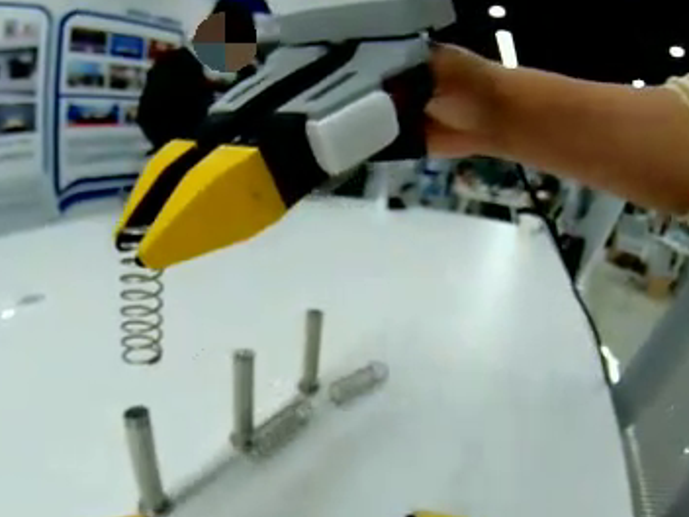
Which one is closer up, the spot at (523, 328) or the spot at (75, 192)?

The spot at (523, 328)

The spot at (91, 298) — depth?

40.7 cm

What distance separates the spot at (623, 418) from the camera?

28.4 cm

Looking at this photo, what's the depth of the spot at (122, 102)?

213.7 cm

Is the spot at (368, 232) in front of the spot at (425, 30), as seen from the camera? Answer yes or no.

No

